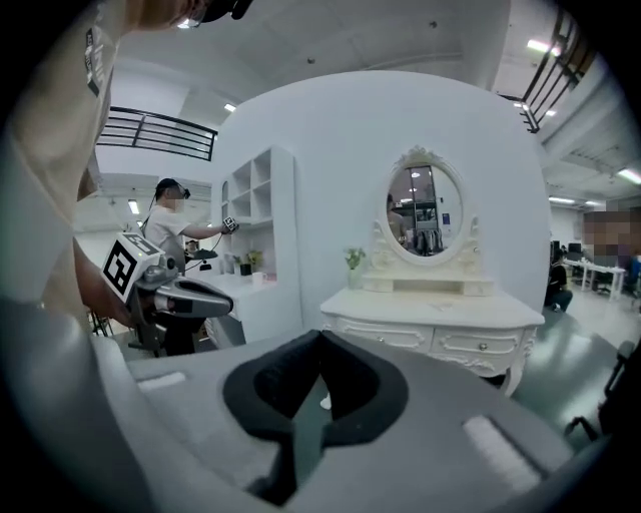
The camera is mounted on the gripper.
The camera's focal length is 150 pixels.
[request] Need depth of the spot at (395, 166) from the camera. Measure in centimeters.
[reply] 84.1 centimeters.
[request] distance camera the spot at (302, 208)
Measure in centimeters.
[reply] 132.9 centimeters.
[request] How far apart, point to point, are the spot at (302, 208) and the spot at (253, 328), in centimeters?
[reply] 105.6 centimeters.
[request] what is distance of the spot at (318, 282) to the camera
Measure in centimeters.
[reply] 129.6 centimeters.
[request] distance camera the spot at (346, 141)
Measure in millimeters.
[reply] 1048 millimeters.
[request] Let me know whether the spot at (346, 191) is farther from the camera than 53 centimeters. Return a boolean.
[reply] True
